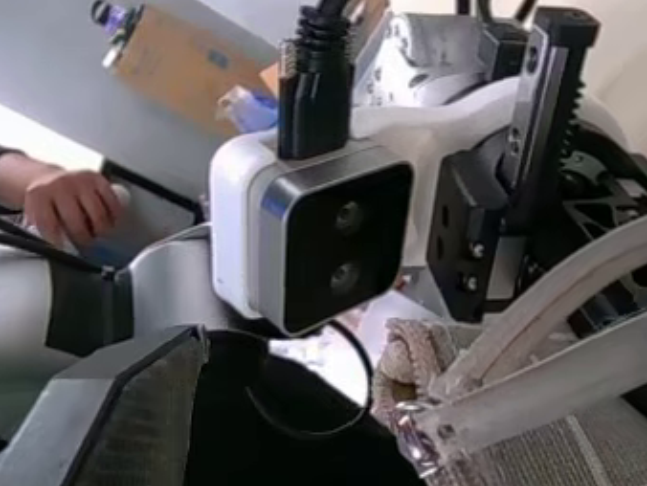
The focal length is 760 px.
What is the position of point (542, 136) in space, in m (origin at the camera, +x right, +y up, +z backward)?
(0.049, 0.024, -0.168)

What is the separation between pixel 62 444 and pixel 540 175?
0.431 feet

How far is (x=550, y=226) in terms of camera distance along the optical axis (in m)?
0.179

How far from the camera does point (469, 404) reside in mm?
113

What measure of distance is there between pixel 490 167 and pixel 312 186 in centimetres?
5.0

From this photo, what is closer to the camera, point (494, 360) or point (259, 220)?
point (494, 360)

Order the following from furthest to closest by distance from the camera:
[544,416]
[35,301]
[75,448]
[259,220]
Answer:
1. [35,301]
2. [259,220]
3. [544,416]
4. [75,448]

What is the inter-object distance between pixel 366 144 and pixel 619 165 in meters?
0.064

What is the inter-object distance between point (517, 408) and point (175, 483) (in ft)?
0.170

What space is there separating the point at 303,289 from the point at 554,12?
0.082 metres

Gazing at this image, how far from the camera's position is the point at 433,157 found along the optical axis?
0.627ft

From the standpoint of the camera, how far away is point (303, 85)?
17.1 centimetres

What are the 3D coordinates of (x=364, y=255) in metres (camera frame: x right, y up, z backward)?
(0.010, -0.003, -0.181)

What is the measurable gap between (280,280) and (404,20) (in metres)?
0.116

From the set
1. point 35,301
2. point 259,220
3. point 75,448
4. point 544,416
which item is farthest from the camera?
point 35,301

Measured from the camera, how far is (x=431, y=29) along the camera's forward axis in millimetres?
246

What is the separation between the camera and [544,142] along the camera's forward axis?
16.9cm

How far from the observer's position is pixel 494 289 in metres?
0.185

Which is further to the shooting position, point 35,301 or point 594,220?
point 35,301

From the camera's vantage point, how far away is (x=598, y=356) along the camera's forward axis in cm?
10.6

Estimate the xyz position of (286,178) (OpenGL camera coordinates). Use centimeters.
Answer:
(-0.8, 1.4, -16.7)

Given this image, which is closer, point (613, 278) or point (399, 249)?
point (613, 278)

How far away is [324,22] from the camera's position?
16.6 cm
